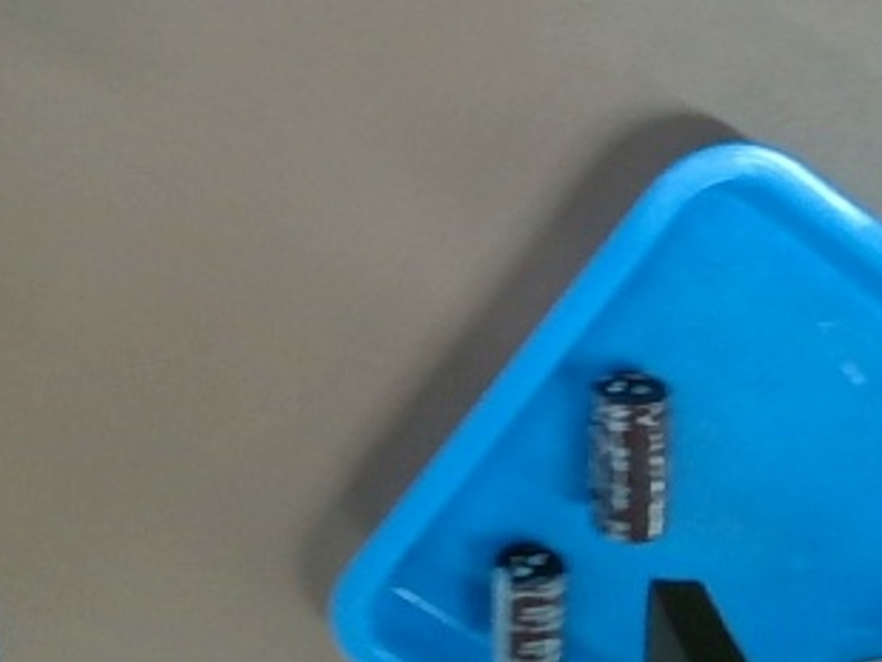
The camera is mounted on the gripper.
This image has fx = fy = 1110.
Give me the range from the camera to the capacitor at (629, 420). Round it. Roughly 42 cm.
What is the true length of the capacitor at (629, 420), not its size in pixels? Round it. Roughly 7 cm.
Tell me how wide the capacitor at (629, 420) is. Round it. Roughly 3 cm.
